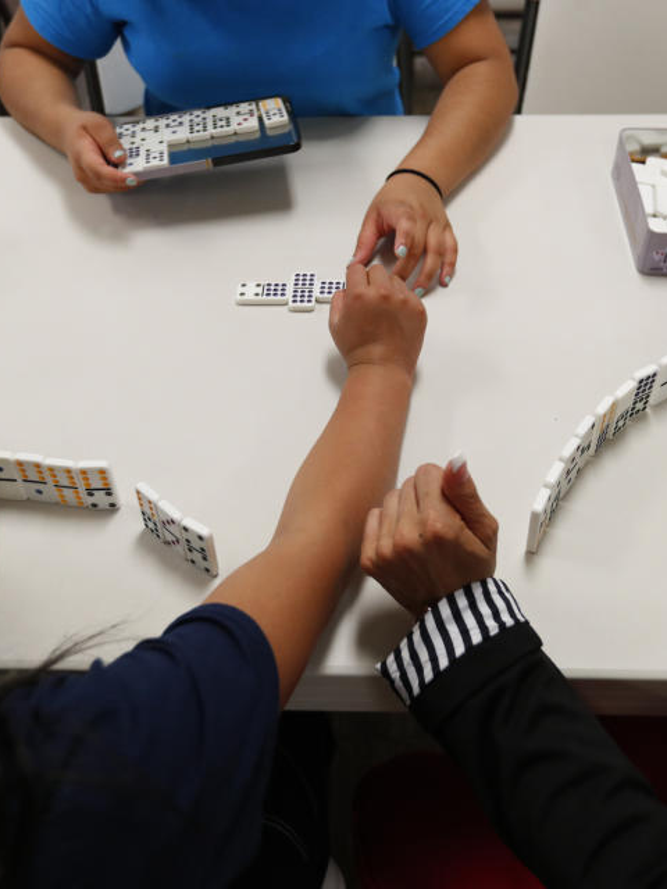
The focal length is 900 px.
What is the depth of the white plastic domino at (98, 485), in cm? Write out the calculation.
Edges: (92, 461), (103, 510)
Physical size: about 4.4 cm
Apparent size = sqrt((103 - 92)^2 + (510 - 461)^2) = 50 px
Distance from the camera = focal length * physical size / apparent size = 900 * 4.4 / 50 = 79.2 cm
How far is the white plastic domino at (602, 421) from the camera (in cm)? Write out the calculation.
Edges: (613, 394), (592, 454)
Physical size: about 5.8 cm
Apparent size = sqrt((613 - 592)^2 + (454 - 394)^2) = 64 px
Distance from the camera = focal length * physical size / apparent size = 900 * 5.8 / 64 = 81.6 cm
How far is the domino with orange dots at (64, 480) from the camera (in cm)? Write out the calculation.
Edges: (57, 460), (72, 506)
Physical size: about 4.3 cm
Apparent size = sqrt((72 - 57)^2 + (506 - 460)^2) = 48 px
Distance from the camera = focal length * physical size / apparent size = 900 * 4.3 / 48 = 80.6 cm
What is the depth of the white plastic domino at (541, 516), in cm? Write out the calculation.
Edges: (551, 489), (526, 552)
Physical size: about 5.6 cm
Apparent size = sqrt((551 - 526)^2 + (552 - 489)^2) = 68 px
Distance from the camera = focal length * physical size / apparent size = 900 * 5.6 / 68 = 74.1 cm
